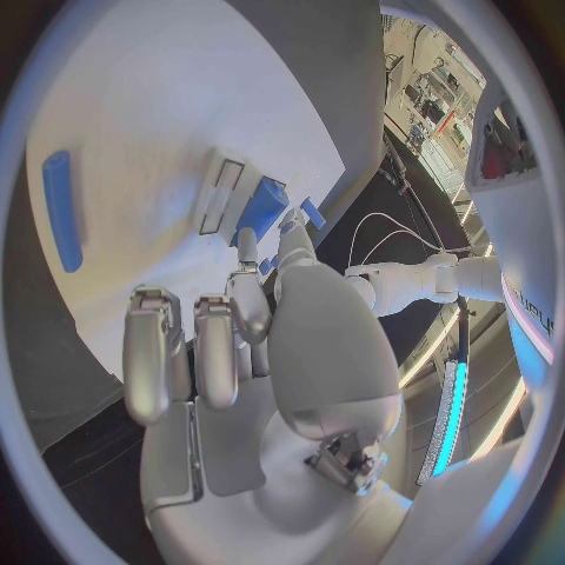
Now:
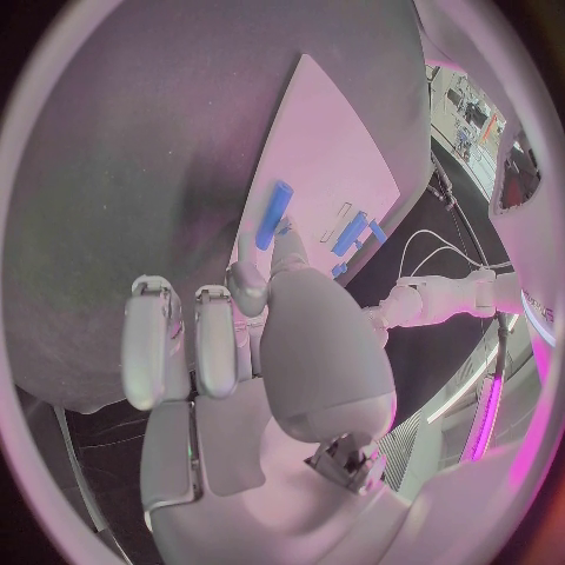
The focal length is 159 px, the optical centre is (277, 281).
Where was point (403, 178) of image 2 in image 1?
[347, 147]
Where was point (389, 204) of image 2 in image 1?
[329, 181]
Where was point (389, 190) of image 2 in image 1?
[326, 159]
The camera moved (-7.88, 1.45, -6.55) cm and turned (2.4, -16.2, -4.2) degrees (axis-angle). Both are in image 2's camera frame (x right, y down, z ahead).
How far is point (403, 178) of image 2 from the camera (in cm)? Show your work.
Same point in image 1: (347, 147)
Lens distortion: too large to triangulate
Depth ≈ 24.1 cm
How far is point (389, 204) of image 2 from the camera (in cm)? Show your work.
Same point in image 1: (329, 181)
Lens distortion: too large to triangulate
Depth ≈ 28.9 cm
